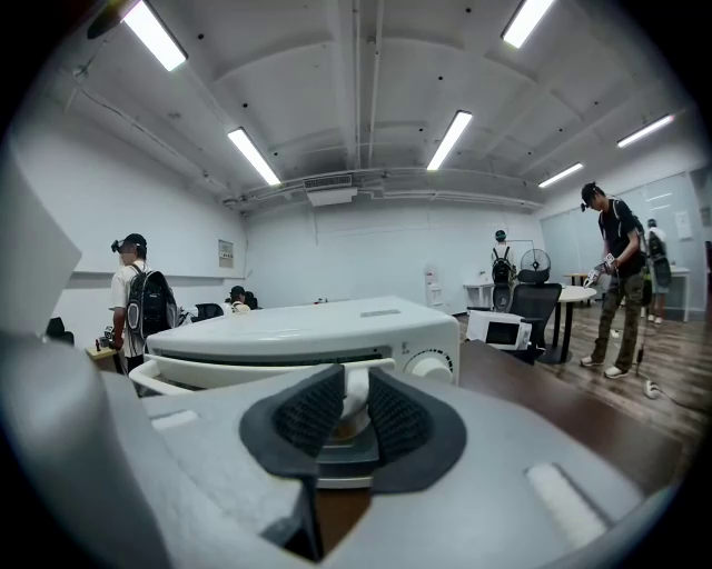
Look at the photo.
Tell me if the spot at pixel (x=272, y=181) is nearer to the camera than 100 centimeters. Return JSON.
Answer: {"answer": false}
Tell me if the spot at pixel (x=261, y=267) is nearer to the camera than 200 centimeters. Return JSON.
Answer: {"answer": false}
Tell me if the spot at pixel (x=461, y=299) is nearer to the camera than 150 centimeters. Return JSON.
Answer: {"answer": false}
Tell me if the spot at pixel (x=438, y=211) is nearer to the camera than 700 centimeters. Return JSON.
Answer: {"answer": true}
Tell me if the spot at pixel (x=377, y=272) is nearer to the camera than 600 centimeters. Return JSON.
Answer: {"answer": true}
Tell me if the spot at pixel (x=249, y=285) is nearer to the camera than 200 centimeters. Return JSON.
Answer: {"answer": false}
